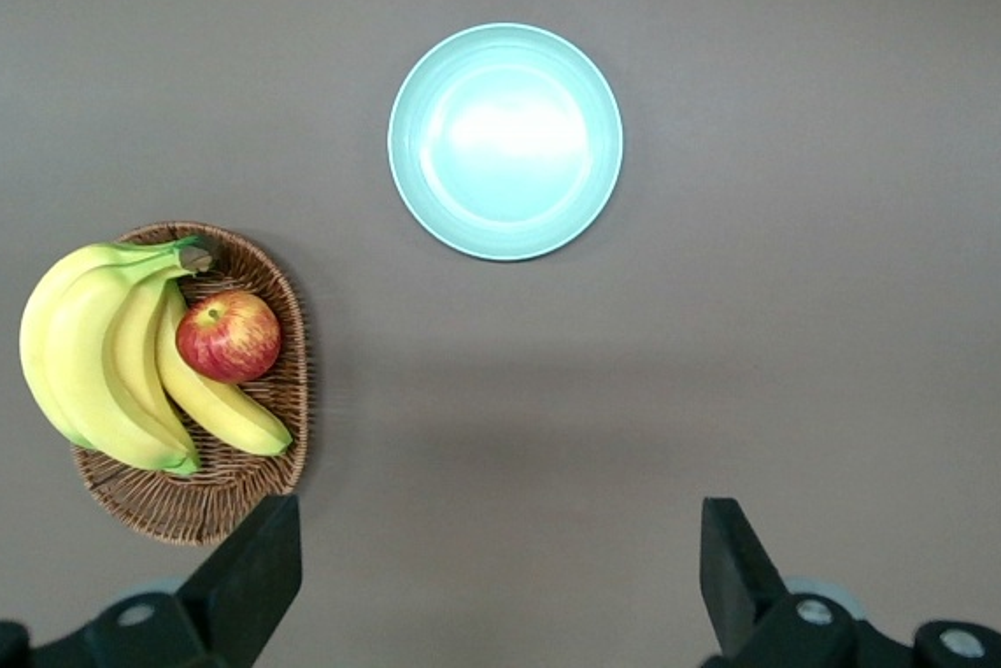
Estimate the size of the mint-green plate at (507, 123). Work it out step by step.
True size: about 19.8 cm
Opposite edges: (422, 224), (588, 58)
Size in pixels = sqrt((588 - 422)^2 + (224 - 58)^2) = 235 px
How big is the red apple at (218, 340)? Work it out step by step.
True size: about 7.6 cm
Opposite edges: (180, 350), (277, 326)
Size in pixels = sqrt((277 - 180)^2 + (350 - 326)^2) = 100 px
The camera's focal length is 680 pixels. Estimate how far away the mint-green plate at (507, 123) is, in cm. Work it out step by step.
Depth = focal length * true size / size in pixels = 680 * 19.8 / 235 = 57.3 cm
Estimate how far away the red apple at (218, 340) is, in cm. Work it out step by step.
Depth = focal length * true size / size in pixels = 680 * 7.6 / 100 = 51.7 cm
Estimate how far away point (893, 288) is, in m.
0.602
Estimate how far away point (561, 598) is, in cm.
61.8
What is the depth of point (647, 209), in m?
0.598
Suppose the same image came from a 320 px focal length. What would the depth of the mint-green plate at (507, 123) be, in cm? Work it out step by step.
Depth = focal length * true size / size in pixels = 320 * 19.8 / 235 = 27.0 cm
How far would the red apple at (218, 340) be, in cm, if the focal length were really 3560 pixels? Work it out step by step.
Depth = focal length * true size / size in pixels = 3560 * 7.6 / 100 = 270.6 cm
